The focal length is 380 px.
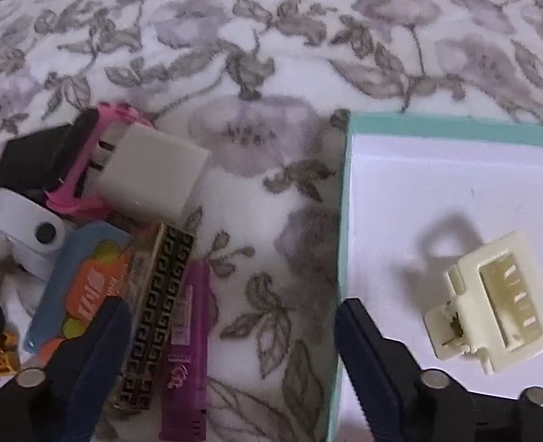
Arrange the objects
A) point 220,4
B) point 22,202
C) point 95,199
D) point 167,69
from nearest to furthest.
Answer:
point 22,202 < point 95,199 < point 167,69 < point 220,4

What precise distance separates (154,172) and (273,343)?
0.090m

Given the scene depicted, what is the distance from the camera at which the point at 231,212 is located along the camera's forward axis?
7.17 inches

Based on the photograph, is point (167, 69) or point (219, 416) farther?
point (167, 69)

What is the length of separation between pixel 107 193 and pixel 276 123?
96mm

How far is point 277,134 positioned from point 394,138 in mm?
62

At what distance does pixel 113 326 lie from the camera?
0.092m

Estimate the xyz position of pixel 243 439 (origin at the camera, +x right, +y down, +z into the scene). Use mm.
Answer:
(-9, 90, 139)

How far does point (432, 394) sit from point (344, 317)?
1.53 inches

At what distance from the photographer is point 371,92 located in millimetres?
201

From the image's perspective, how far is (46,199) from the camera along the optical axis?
0.157 metres

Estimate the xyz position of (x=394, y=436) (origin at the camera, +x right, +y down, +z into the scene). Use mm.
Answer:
(27, 46, 70)

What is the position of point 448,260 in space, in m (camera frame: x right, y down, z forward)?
(0.082, 0.018, 0.162)

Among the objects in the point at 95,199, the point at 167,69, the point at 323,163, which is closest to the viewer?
the point at 95,199

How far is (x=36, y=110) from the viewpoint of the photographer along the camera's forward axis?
22.5cm

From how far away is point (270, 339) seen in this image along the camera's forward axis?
0.157 m

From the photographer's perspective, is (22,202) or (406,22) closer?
(22,202)

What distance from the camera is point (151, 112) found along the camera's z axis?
0.212 meters

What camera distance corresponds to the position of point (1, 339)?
14.9 cm

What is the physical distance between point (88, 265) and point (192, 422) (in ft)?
0.256

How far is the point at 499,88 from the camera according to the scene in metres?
0.202

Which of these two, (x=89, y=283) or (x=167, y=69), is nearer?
(x=89, y=283)

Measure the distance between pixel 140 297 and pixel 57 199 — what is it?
0.060 m
